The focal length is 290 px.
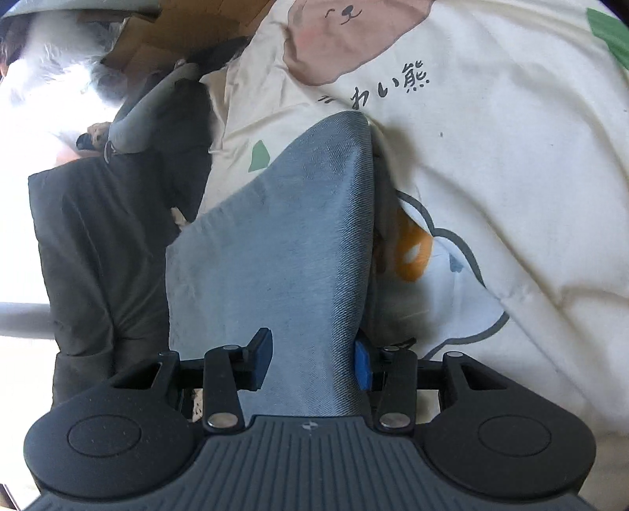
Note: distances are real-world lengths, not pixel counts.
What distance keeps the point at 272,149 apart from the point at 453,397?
283 millimetres

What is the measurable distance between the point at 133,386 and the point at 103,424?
0.023 metres

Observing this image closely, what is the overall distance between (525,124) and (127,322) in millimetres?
725

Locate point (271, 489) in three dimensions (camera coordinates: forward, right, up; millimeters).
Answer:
(37, -7, -36)

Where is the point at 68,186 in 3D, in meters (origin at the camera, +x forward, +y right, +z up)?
(0.502, -0.585, 0.199)

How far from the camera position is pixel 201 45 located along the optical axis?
51.2 cm

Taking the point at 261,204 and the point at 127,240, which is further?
the point at 127,240

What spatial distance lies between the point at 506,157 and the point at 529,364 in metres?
0.089

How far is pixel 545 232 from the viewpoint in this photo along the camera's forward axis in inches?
3.40

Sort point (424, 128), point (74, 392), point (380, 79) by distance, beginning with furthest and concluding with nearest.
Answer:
point (74, 392)
point (380, 79)
point (424, 128)

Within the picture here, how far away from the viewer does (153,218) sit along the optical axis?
57.4 cm

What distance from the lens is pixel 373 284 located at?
16.3 centimetres

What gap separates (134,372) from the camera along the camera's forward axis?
7.0cm

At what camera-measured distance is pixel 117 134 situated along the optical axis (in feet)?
1.573

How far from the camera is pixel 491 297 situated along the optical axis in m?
0.108

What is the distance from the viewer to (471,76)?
0.112 m

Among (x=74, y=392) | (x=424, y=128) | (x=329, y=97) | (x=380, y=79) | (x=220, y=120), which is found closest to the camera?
(x=424, y=128)

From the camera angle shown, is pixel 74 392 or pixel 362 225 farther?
pixel 74 392

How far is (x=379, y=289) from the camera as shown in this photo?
164 millimetres

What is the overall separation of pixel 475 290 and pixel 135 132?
0.632 meters

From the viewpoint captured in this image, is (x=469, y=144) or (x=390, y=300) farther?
(x=390, y=300)

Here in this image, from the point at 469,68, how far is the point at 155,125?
56.5 centimetres

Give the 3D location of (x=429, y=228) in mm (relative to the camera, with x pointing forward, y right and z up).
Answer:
(129, 55, 19)
